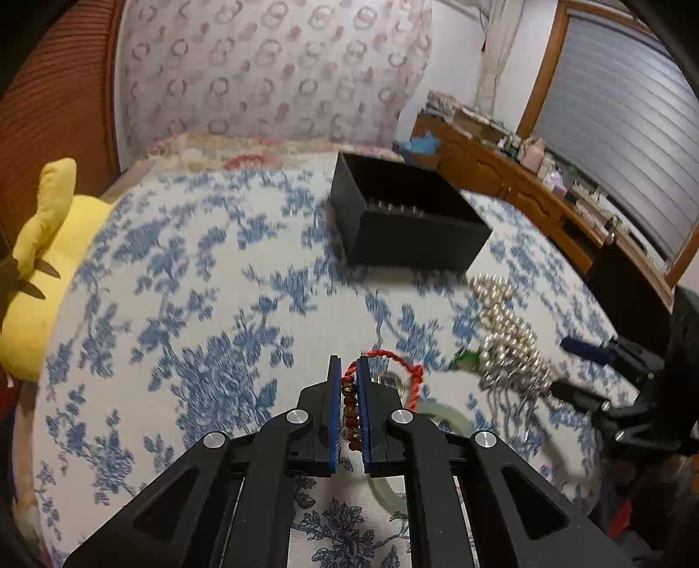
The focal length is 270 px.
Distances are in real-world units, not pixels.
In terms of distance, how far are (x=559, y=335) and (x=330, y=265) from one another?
0.26m

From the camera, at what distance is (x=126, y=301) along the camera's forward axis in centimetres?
15.0

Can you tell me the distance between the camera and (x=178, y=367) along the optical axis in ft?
0.44

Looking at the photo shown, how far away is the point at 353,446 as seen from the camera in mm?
105

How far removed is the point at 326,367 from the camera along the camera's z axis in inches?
6.29

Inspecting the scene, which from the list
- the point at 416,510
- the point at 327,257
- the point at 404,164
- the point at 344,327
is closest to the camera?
the point at 416,510

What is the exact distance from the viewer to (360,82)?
5.087 feet

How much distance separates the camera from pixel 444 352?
18.6 centimetres

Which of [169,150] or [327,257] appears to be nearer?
[327,257]

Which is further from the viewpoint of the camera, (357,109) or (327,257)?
(357,109)

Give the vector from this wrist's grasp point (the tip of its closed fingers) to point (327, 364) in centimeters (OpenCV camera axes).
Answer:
(-1.4, 0.6, 3.1)

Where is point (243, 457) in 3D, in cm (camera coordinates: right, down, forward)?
(-3.2, 4.8, 6.6)

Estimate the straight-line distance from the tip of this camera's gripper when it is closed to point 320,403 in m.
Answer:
0.04

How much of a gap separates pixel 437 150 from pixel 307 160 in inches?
46.91

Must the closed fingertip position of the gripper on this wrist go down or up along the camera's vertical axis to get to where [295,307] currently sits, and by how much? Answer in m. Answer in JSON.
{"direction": "up", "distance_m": 0.028}

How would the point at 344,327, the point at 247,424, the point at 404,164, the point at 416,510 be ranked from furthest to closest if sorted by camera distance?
1. the point at 404,164
2. the point at 344,327
3. the point at 247,424
4. the point at 416,510

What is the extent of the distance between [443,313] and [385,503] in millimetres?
151

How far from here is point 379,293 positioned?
212 mm

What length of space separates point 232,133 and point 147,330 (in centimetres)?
203.4

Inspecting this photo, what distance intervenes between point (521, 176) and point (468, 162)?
1.451ft

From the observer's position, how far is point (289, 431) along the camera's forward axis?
7.2 centimetres

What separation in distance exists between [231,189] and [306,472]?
0.981ft

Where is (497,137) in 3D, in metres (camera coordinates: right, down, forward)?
(1.026, -1.111, 1.416)

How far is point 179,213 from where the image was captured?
228 mm

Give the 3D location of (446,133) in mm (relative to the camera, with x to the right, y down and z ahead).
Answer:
(721, -1218, 1642)

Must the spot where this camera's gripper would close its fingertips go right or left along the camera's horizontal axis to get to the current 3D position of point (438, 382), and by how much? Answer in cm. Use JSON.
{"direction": "right", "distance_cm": 6.0}

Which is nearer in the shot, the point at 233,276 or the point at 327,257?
the point at 233,276
